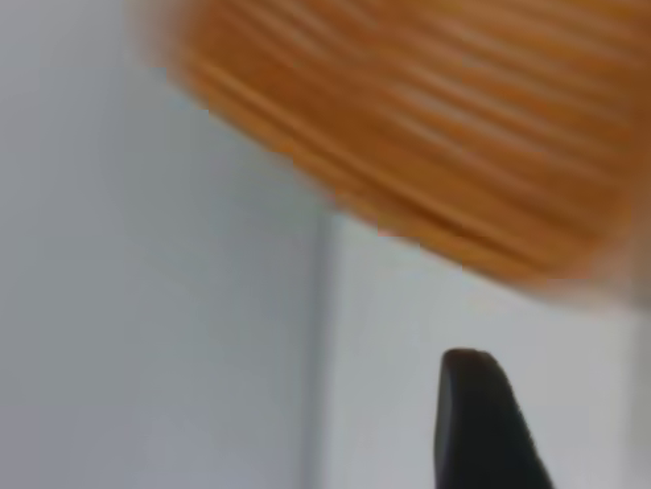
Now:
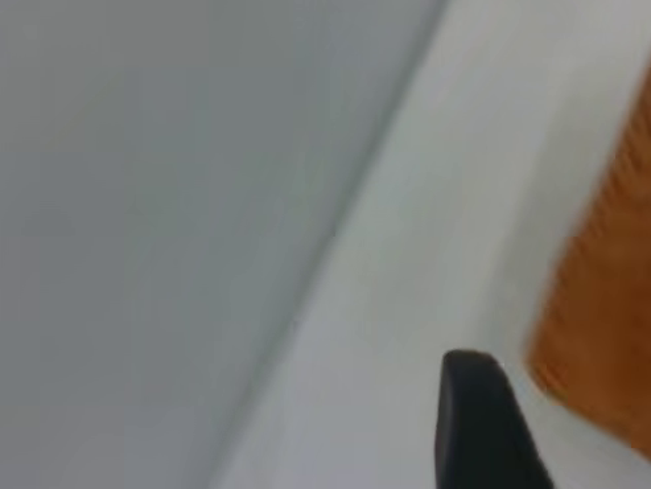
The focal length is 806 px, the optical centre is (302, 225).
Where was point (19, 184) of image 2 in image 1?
out of view
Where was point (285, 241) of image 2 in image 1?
[227, 391]
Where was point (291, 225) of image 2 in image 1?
[228, 369]
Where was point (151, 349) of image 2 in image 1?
out of view
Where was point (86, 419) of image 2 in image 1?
out of view
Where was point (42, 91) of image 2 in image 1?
out of view
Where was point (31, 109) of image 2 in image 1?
out of view
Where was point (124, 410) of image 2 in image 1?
out of view
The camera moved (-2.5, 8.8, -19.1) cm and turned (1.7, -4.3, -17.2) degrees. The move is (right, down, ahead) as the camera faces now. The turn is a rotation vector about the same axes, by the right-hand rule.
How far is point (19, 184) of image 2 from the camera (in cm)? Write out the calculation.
Same point in image 1: out of view, so can't triangulate
Depth ≈ 50.4 cm
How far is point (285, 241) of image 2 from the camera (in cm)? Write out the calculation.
Same point in image 1: (227, 391)
Lens distortion: small
With the camera's turn undone = (227, 391) rotated by (-1.7, 4.3, 17.2) degrees = (237, 394)
Disparity in y = 394 - 241 = 153 px
Pixels from centre = 394 - 225 = 169 px
Depth = (focal length * move down - pixels from centre * move ahead) / disparity = (806 * 8.8 - 169 * (-19.1)) / 153 = (7092.8 - (-3227.9)) / 153 = 10320.7 / 153 = 67.5 cm
